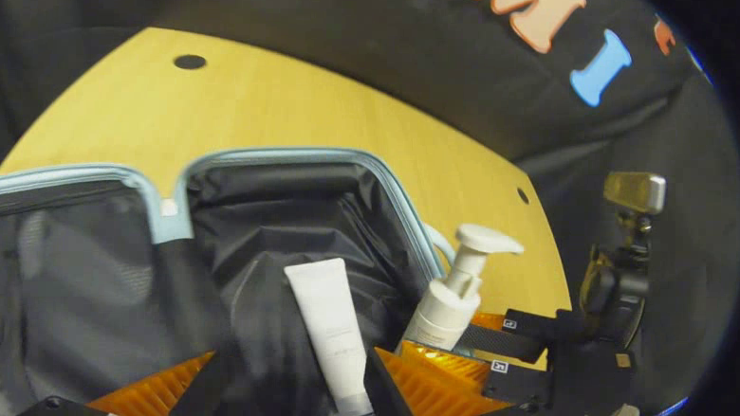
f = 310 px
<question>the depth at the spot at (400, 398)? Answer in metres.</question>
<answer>Approximately 0.094 m.</answer>
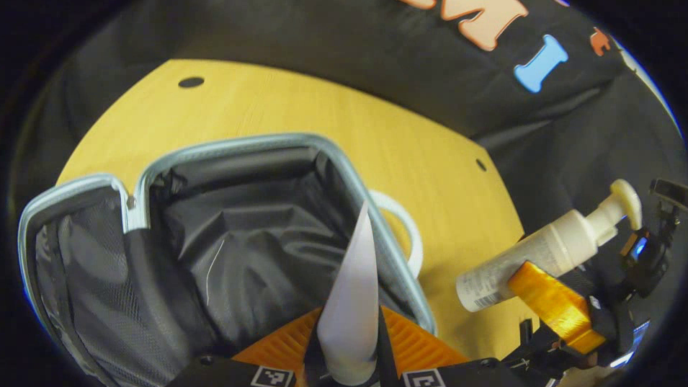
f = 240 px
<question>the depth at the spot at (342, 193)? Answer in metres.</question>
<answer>Approximately 0.243 m.</answer>
